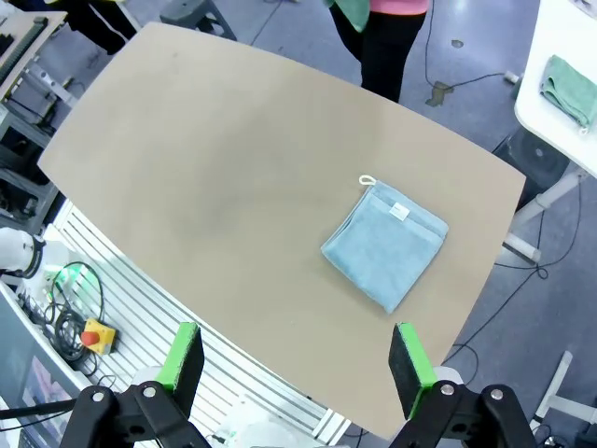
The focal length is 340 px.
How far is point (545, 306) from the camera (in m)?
1.294
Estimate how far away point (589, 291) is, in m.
1.259
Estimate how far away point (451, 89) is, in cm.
165.1
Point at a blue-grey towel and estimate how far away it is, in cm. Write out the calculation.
Position in the image: (384, 245)
Endpoints: (345, 220), (422, 271)
Size in the image = sqrt((422 - 345)**2 + (271 - 220)**2) = 92 px
Real size ~ 16.7 cm
Distance from the camera = focal length * real size / size in the image = 340 * 16.7 / 92 = 61.7 cm
